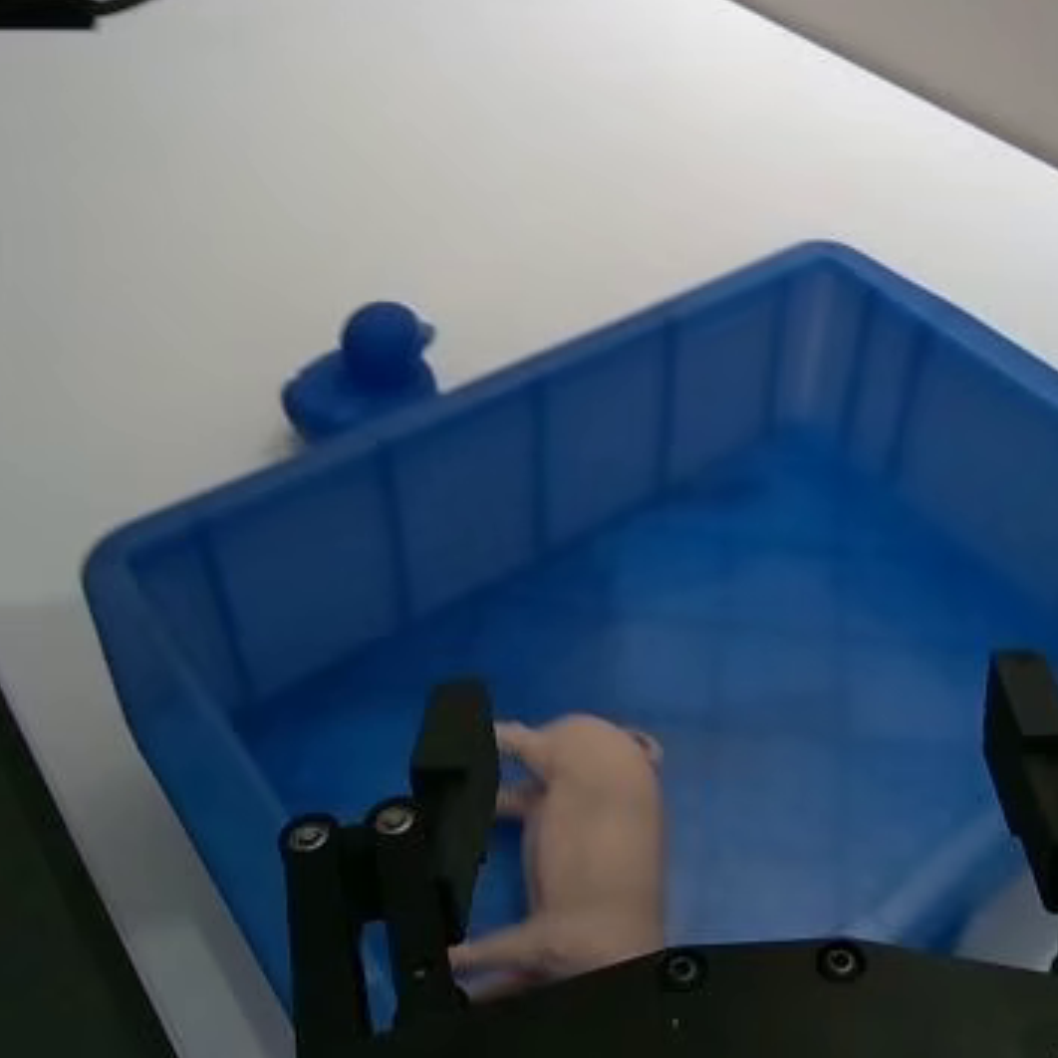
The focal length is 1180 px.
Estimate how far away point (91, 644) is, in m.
0.326
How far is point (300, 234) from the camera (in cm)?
48.8
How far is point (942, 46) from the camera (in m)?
0.626
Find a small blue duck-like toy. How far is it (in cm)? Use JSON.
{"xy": [360, 378], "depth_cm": 38.4}
